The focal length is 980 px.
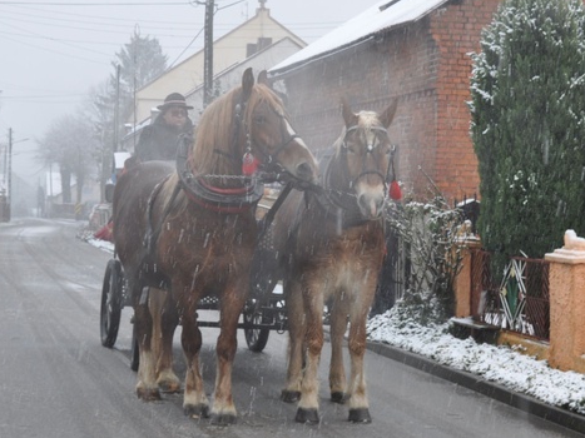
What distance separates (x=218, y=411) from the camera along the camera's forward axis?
23.4ft

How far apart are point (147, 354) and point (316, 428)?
1.72 meters

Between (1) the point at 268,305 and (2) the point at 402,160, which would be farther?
(2) the point at 402,160

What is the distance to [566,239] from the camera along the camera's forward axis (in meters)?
8.90

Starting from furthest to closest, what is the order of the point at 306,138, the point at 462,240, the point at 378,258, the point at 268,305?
1. the point at 306,138
2. the point at 462,240
3. the point at 268,305
4. the point at 378,258

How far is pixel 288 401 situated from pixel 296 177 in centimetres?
226

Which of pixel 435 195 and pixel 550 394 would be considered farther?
pixel 435 195

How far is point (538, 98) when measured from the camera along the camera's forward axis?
976 centimetres

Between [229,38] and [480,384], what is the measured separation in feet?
180

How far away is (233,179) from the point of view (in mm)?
7097

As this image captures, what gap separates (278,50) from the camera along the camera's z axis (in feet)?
176

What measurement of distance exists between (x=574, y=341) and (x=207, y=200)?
3692 millimetres

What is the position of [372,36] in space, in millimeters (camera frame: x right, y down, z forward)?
(1379, -3135, 16854)

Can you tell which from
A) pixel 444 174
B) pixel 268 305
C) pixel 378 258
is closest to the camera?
pixel 378 258

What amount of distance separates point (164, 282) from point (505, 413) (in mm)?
3003

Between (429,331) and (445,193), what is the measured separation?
4.11 meters

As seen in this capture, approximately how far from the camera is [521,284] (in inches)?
389

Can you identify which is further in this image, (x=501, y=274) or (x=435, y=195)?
(x=435, y=195)

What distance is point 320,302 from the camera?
7.39m

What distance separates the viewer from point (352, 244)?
7398 millimetres

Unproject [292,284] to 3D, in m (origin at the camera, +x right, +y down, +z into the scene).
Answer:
(0.00, 0.52, 7.84)

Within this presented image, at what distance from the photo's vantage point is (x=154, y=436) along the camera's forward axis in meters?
6.77

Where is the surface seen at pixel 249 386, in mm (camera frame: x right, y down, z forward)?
(-378, 1487, 8770)
